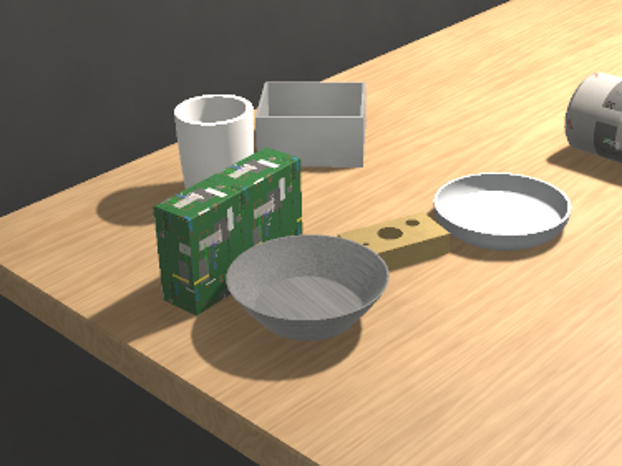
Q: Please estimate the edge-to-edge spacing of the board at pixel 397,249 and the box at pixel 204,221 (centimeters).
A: 2.7 cm.
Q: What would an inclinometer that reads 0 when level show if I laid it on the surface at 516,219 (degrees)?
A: 0 deg.
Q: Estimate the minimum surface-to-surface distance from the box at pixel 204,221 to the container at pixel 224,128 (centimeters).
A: 5.6 cm.
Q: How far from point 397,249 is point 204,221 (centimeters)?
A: 14.7 cm.
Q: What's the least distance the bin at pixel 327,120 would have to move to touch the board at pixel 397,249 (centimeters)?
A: 12.0 cm.
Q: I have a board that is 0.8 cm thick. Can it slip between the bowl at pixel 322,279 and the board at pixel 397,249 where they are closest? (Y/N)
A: Y.
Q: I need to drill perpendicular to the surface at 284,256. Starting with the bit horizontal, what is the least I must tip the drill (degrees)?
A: 35 deg.
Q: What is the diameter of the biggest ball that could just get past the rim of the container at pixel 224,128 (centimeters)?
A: 5.3 cm.
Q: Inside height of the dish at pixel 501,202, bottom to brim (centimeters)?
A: 1.3 cm.
